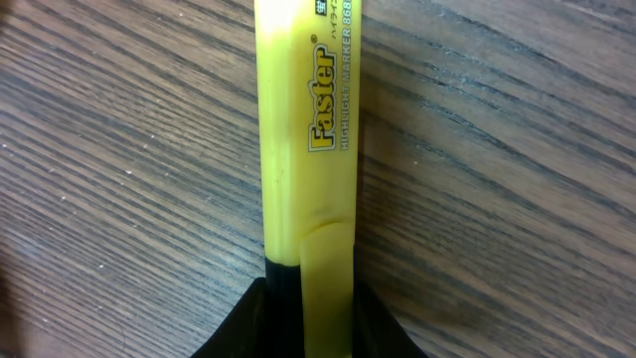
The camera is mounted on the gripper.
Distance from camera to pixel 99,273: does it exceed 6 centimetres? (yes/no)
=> yes
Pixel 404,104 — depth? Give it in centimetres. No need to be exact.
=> 9 centimetres.
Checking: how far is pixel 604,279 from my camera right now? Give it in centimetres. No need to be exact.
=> About 9 centimetres.
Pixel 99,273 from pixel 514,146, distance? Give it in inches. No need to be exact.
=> It's about 5 inches.
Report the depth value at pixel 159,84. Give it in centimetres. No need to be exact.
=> 10 centimetres.
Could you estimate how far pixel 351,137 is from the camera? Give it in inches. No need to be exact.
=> The depth is 3 inches.
